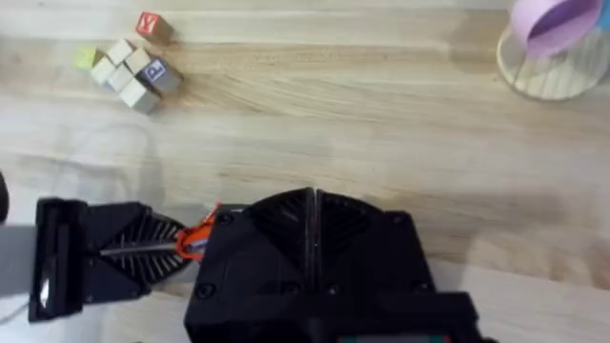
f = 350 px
The picture puts pixel 363,83 at a depth of 39.9 cm.
Pixel 465,171 and pixel 97,78 differ in depth, and the closer of them is pixel 465,171.
The range from the camera to pixel 423,204 is 35.8 cm.
Pixel 465,171 and pixel 423,204 sit about 5.4 cm from each other.
Along the camera's viewing axis, pixel 4,207 is 30.0 cm out.
distance from pixel 363,83 to pixel 331,133 is roughly 6.9 cm
Relative to the camera, pixel 331,133 sits at a depth of 39.6 cm.
